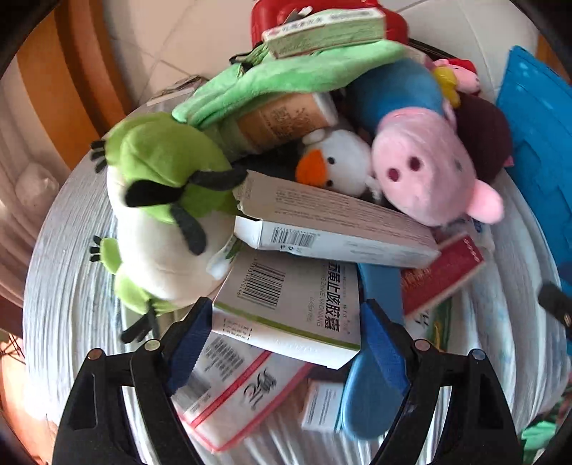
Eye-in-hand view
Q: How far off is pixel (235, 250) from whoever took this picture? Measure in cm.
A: 11.6
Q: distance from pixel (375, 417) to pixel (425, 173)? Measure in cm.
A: 13.8
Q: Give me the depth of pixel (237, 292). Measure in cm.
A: 10.2
